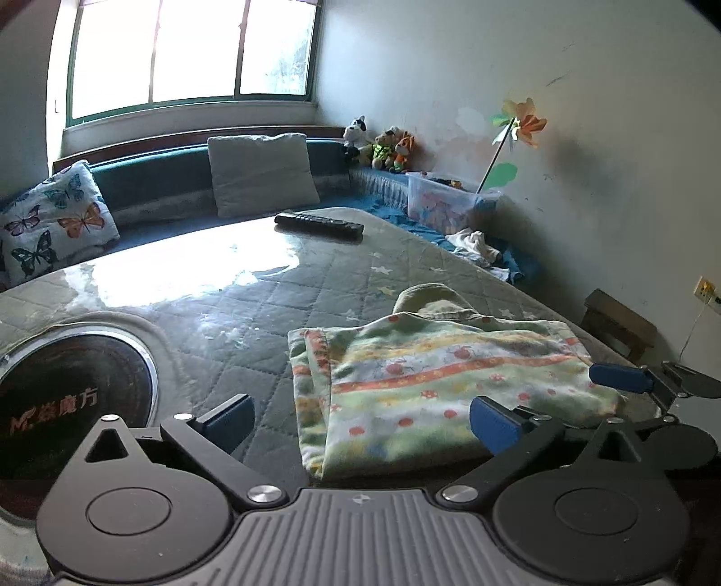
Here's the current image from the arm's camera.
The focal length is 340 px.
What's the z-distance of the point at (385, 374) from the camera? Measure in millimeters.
273 mm
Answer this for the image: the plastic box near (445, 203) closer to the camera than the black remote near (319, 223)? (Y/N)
N
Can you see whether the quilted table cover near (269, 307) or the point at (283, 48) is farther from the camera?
The point at (283, 48)
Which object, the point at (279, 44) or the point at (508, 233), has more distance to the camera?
The point at (279, 44)
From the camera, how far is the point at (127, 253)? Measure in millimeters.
466 mm
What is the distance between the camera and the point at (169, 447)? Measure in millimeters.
80 mm
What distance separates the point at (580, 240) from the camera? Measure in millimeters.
1270 mm
